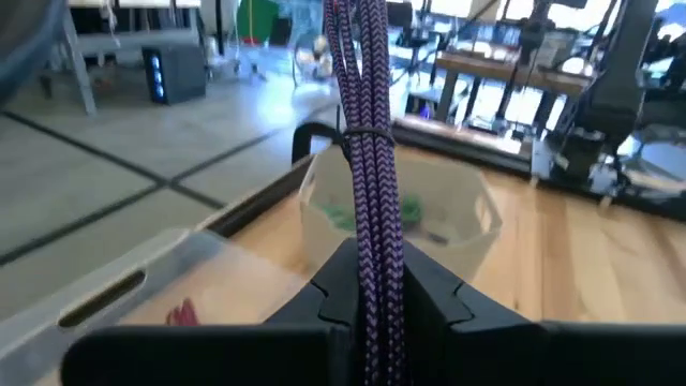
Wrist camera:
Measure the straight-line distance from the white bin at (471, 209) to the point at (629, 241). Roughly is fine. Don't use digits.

Twenty-five centimetres

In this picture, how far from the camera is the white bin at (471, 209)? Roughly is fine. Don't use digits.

Forty centimetres

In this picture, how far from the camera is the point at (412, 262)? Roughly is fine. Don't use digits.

Nine centimetres

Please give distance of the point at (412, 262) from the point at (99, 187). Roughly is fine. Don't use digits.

Two hundred forty-two centimetres

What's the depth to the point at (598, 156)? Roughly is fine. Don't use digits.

Fifty-four centimetres

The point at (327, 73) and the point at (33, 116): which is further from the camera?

The point at (327, 73)

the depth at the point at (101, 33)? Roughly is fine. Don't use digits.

Three hundred thirteen centimetres

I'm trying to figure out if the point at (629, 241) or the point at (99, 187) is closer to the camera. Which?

The point at (629, 241)

